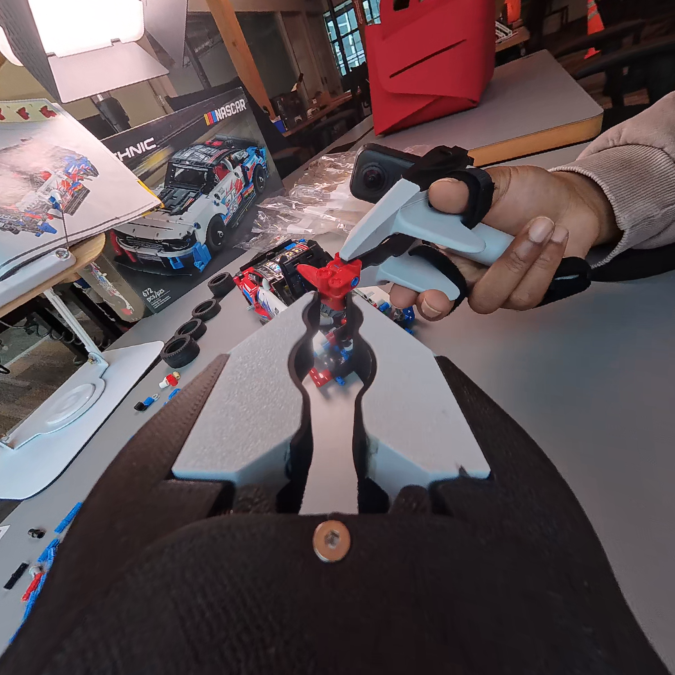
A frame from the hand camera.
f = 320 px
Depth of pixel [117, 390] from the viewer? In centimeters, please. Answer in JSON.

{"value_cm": 40.4}

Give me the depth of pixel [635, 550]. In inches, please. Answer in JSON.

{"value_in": 5.8}

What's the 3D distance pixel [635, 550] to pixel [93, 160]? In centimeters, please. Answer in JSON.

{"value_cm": 66.7}

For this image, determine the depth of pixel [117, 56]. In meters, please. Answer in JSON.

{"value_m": 0.483}

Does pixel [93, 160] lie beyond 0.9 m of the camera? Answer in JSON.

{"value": false}

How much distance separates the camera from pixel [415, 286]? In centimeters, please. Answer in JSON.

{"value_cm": 18.2}

